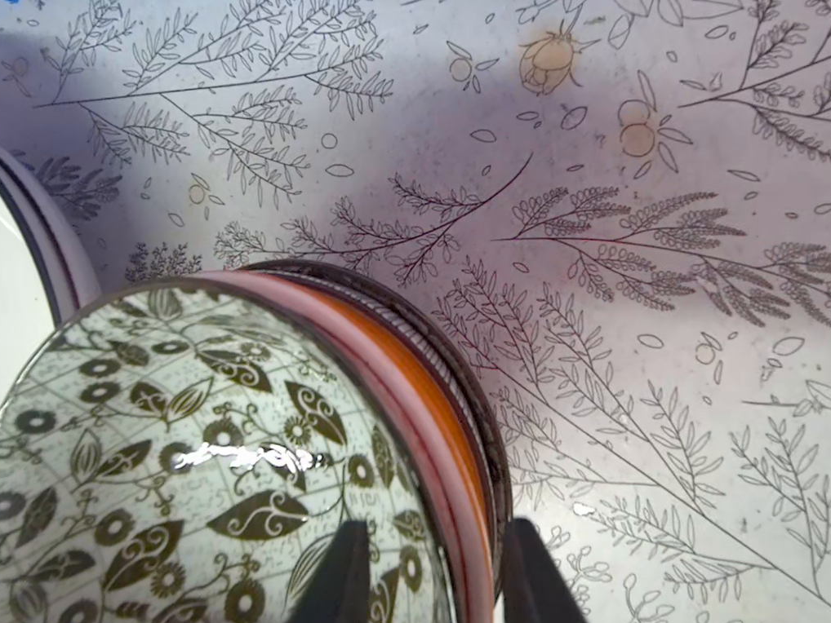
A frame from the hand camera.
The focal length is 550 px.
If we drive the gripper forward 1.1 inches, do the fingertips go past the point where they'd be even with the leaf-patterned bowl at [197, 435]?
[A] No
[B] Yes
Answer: A
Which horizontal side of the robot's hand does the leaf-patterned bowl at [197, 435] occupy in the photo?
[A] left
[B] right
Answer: A
